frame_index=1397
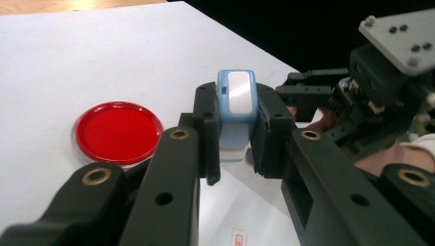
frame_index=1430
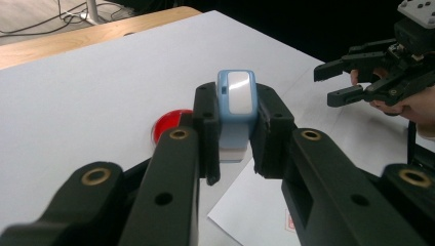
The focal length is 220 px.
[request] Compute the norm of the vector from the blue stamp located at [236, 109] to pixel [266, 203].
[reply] 16.5 cm
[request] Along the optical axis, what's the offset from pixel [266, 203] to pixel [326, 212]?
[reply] -17.5 cm
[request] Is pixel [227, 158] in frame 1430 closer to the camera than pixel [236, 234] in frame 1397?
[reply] Yes
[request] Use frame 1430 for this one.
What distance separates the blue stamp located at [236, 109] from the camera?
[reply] 9.6 cm
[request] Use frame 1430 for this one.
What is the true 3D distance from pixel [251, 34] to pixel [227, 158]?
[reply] 48.1 cm
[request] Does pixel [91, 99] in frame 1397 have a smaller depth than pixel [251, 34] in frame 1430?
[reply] Yes
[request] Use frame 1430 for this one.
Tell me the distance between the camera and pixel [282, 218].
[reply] 22.1 cm
